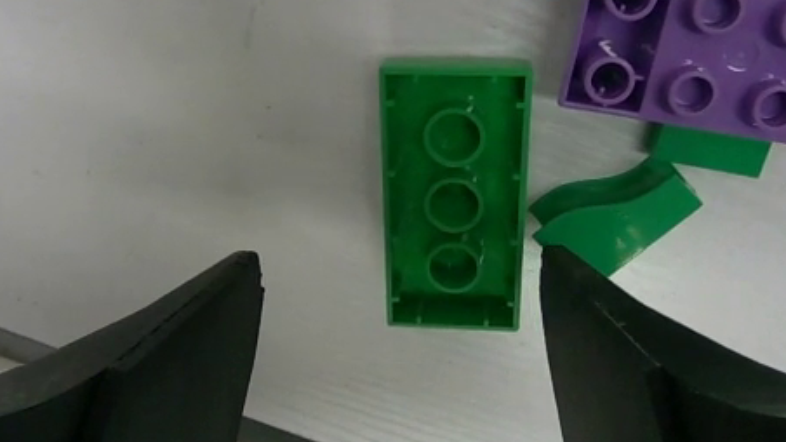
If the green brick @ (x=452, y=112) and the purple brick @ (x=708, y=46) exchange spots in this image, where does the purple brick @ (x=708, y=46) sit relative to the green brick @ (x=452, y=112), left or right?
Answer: left
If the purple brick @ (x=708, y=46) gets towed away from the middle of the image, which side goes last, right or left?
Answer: left
